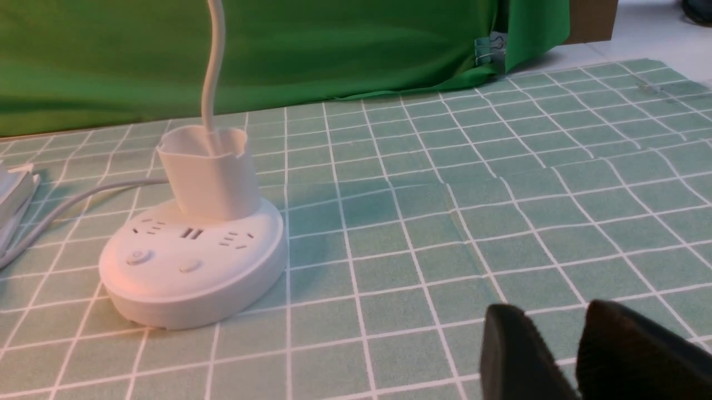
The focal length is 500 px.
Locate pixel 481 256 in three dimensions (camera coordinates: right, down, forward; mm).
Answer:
(93, 38, 375)

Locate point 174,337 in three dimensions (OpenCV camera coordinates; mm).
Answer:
(-119, 87, 333)

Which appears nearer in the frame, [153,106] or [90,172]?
[90,172]

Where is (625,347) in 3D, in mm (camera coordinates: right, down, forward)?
(56, 29, 105)

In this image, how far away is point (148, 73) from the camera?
24.07 inches

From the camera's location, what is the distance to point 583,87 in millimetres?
605

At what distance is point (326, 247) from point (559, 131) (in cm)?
28.5

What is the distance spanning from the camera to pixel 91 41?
587mm

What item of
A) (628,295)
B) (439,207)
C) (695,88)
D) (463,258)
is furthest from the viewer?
(695,88)

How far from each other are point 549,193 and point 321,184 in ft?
0.663

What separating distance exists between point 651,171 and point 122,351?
44.6 centimetres

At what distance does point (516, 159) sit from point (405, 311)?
0.223 m

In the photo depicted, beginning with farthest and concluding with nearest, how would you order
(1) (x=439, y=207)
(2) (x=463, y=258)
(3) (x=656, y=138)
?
(3) (x=656, y=138) → (1) (x=439, y=207) → (2) (x=463, y=258)

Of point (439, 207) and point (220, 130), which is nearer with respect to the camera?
point (220, 130)

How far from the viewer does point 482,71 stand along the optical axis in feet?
2.040

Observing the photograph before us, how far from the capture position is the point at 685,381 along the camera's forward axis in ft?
0.290

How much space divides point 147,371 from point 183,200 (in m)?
0.132

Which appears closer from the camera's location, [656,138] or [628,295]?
[628,295]

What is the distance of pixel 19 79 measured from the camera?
597 mm

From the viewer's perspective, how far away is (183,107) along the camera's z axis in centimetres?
62.5

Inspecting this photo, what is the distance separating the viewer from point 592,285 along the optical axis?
34.2 cm

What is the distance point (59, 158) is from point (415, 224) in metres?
0.415

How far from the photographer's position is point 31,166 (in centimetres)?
53.5
